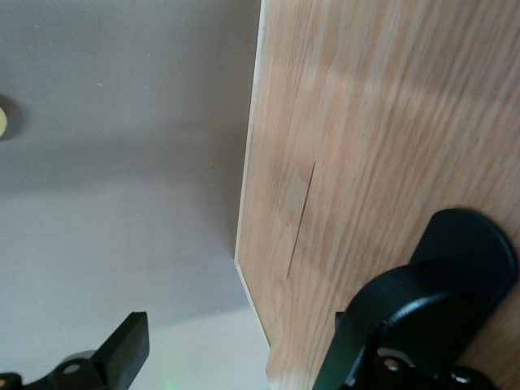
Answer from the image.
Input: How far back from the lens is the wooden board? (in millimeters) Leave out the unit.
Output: 159
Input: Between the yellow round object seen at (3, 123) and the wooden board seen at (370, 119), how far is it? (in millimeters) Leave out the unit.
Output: 274
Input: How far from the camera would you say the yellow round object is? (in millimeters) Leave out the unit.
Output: 247
